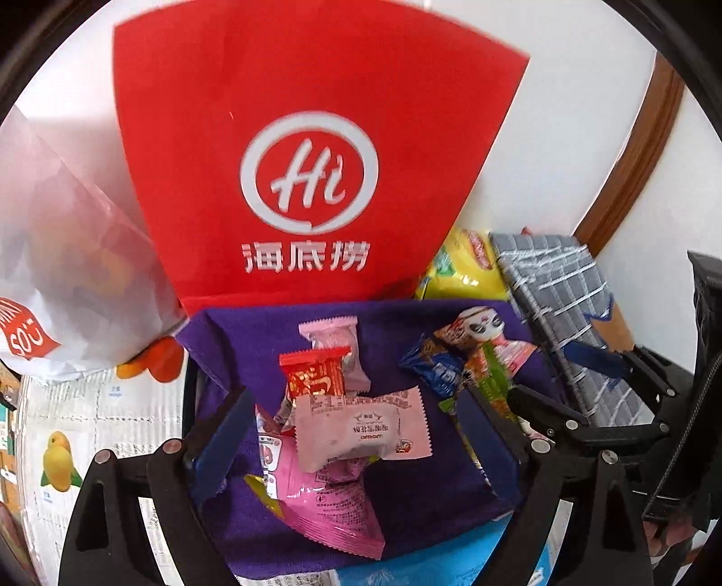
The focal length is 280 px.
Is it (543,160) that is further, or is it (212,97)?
(543,160)

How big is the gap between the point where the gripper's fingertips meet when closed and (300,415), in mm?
47

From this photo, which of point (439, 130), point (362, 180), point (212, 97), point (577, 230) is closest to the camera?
point (212, 97)

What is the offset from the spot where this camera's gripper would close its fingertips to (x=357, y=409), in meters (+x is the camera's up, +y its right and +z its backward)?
(-0.020, 0.001, -0.020)

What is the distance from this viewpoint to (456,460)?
0.677 ft

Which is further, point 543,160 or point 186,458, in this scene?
point 543,160

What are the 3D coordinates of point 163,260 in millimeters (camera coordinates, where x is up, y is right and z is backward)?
(39, -143, -168)

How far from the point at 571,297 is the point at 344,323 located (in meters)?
0.349

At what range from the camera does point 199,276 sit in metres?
0.192

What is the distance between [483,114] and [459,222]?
0.813 feet

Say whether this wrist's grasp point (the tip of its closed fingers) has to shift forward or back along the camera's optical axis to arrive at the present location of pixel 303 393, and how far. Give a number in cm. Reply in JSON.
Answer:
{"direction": "forward", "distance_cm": 4.5}

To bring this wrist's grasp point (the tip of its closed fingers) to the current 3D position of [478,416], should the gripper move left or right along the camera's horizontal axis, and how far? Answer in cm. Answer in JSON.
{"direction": "right", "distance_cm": 4.3}

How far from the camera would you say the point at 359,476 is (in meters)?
0.146

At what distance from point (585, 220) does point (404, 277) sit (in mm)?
498

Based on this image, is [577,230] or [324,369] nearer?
[324,369]

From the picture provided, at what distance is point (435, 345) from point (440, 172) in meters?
0.161

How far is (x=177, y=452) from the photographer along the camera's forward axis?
6.2cm

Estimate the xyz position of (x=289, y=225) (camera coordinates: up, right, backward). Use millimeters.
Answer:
(59, -45, -175)

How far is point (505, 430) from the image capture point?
0.073 meters

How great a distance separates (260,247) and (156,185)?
8.7cm

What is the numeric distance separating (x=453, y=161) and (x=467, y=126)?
0.088ft

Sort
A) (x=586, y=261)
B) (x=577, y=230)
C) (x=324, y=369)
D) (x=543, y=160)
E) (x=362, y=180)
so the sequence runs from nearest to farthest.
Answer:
(x=362, y=180)
(x=324, y=369)
(x=543, y=160)
(x=586, y=261)
(x=577, y=230)

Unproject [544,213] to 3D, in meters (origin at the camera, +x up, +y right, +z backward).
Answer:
(0.176, 0.333, -0.383)

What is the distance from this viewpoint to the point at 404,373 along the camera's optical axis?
24.9cm

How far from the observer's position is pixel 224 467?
2.91 inches

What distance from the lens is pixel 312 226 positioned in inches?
7.09

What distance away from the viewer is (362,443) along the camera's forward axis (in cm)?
13.8
